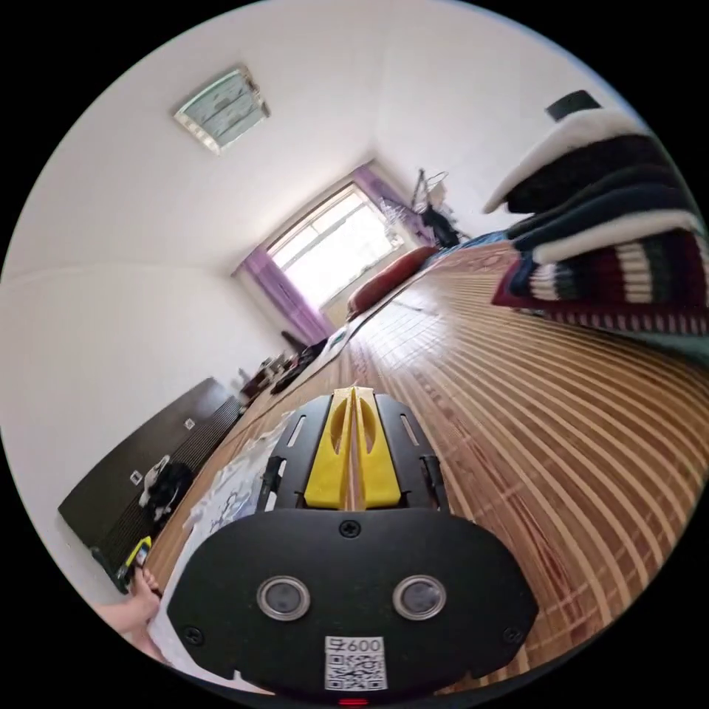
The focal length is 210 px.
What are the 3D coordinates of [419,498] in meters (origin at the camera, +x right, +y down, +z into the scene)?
(0.020, 0.042, 0.056)

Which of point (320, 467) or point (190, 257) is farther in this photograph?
point (190, 257)

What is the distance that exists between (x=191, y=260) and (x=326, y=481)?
12.977ft

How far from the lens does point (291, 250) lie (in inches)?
140.36

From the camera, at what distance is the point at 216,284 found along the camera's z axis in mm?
3075

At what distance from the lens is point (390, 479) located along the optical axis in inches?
2.49

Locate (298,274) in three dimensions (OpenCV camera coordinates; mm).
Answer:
(-1080, -1726, 3689)

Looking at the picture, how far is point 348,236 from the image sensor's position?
3.491 metres

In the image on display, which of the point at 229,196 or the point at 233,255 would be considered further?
the point at 233,255

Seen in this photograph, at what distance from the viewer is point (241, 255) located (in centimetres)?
341.8

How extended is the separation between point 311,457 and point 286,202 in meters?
4.165

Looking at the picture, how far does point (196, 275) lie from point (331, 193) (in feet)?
9.377

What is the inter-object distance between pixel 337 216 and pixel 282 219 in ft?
3.474

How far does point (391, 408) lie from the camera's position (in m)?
0.097

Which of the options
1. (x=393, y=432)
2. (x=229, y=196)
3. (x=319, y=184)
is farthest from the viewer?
(x=319, y=184)

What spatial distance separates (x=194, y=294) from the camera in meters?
2.537

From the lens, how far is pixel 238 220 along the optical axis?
2509mm

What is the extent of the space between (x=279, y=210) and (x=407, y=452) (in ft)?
13.799

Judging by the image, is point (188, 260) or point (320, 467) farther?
point (188, 260)

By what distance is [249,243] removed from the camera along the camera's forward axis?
3246mm

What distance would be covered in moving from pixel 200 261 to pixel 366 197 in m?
3.229

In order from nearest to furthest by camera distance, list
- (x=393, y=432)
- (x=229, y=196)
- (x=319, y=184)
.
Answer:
(x=393, y=432), (x=229, y=196), (x=319, y=184)

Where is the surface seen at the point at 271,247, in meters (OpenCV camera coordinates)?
(-1.628, -2.281, 3.487)
